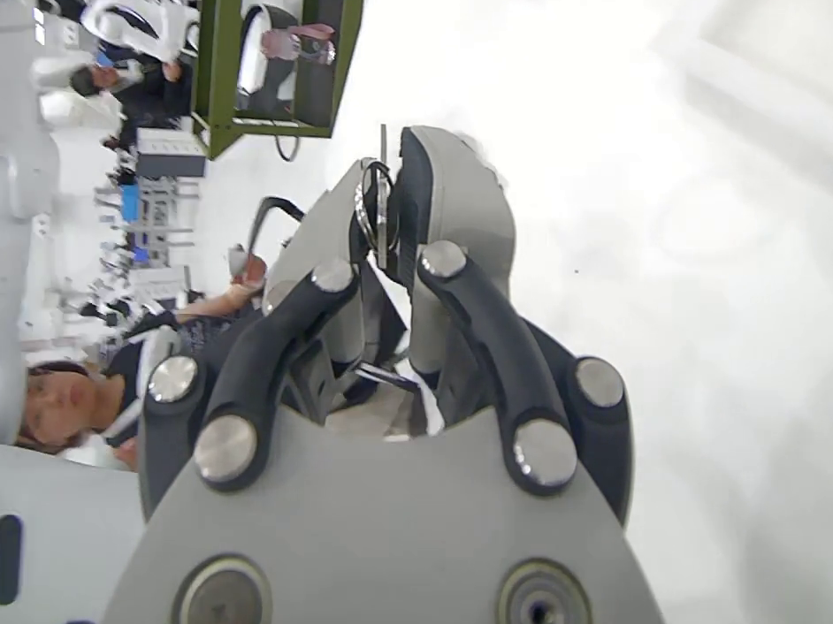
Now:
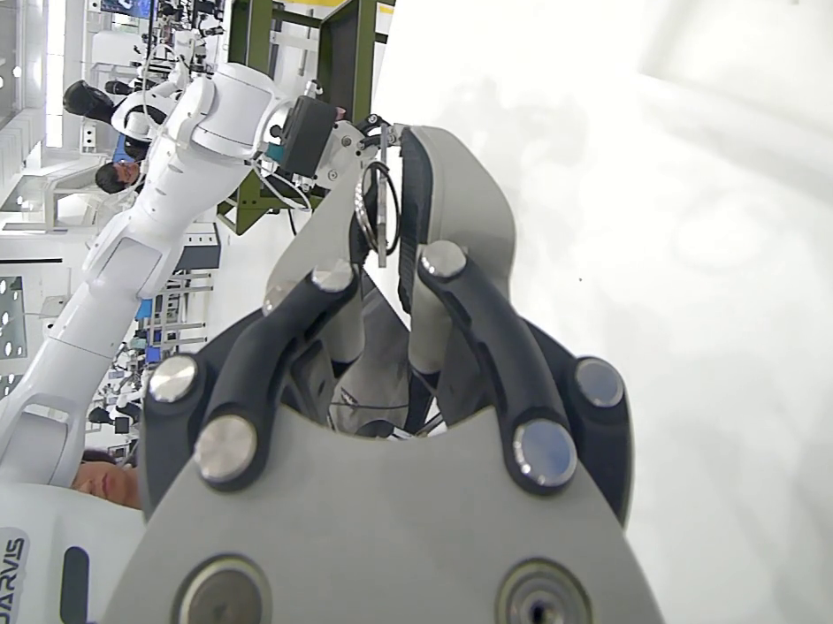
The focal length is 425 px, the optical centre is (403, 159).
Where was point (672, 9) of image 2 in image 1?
out of view
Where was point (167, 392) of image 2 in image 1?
on the gripper
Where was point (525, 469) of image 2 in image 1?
on the gripper
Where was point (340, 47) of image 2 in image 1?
out of view
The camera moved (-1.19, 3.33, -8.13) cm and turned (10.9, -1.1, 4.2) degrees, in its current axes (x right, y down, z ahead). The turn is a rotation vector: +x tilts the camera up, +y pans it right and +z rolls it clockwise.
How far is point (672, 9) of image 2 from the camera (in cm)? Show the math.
Match in image 1: out of view, so can't triangulate
Depth by eye ~ 31.9 cm
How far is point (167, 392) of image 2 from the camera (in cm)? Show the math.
Match in image 1: it moves with the camera, so can't triangulate
Depth by eye ~ 6.9 cm
